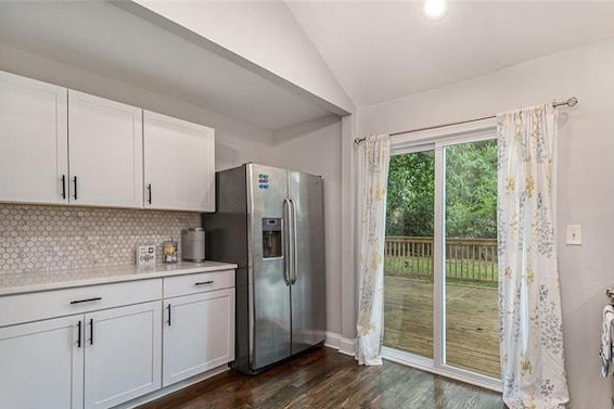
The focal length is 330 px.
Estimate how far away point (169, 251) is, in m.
2.941
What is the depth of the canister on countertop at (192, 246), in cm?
300.0
